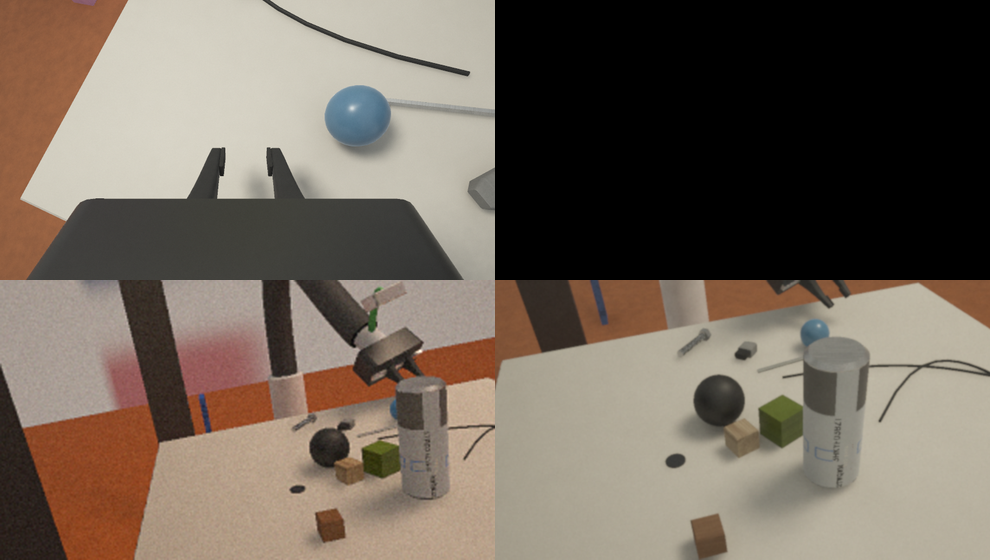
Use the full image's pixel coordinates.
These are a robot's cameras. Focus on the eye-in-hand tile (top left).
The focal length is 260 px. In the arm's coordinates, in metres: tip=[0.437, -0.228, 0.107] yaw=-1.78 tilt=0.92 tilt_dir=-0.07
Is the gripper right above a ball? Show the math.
Ball: pixel (357, 115)
Where the gripper would land, going straight down: (254, 164)
Gap right in the image ≈ 0.067 m
Gap up in the image ≈ 0.018 m
Image right, in the arm's axes = (cos(yaw), sin(yaw)) = (cos(-1.78), sin(-1.78)) = (-0.208, -0.978)
Image up, in the arm's axes = (-sin(yaw), cos(yaw)) = (0.978, -0.208)
Move = gap right × image right + gap up × image up = 0.067 × (-0.208, -0.978) + 0.018 × (0.978, -0.208) = (0.004, -0.069) m
Goal = tip + move = (0.437, -0.228) + (0.004, -0.069) = (0.441, -0.297) m
Length of the move = √(0.004² + (-0.069)²) = 0.069 m
Lined up (within 0.02 m)? 0.069 ≥ 0.02, so no
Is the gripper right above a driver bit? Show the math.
Driver bit: pixel (442, 106)
Where the gripper would land, going straight down: (254, 164)
Gap right in the image ≈ 0.130 m
Gap up in the image ≈ 0.034 m
Image right, in the arm's axes = (cos(yaw), sin(yaw)) = (cos(-1.78), sin(-1.78)) = (-0.208, -0.978)
Image up, in the arm's axes = (-sin(yaw), cos(yaw)) = (0.978, -0.208)
Move = gap right × image right + gap up × image up = 0.130 × (-0.208, -0.978) + 0.034 × (0.978, -0.208) = (0.006, -0.134) m
Goal = tip + move = (0.437, -0.228) + (0.006, -0.134) = (0.443, -0.362) m
Length of the move = √(0.006² + (-0.134)²) = 0.134 m
Lined up (within 0.02 m)? 0.134 ≥ 0.02, so no
